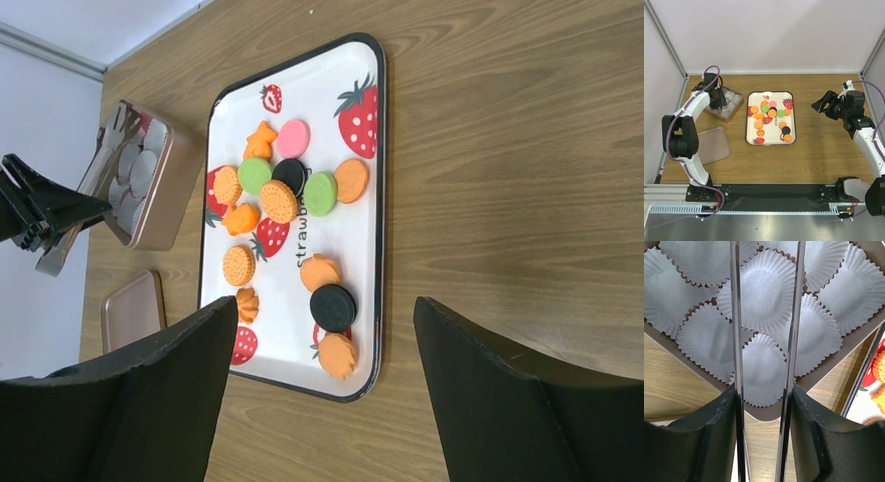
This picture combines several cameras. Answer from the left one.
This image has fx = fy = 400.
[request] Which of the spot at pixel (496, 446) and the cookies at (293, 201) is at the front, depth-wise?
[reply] spot at pixel (496, 446)
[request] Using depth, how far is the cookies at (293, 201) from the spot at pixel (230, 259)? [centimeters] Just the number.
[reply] 12.1
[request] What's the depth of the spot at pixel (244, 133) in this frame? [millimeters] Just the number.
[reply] 492
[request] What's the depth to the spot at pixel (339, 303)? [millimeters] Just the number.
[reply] 359
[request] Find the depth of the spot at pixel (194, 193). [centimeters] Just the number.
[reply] 55.6
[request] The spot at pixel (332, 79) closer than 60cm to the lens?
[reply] yes
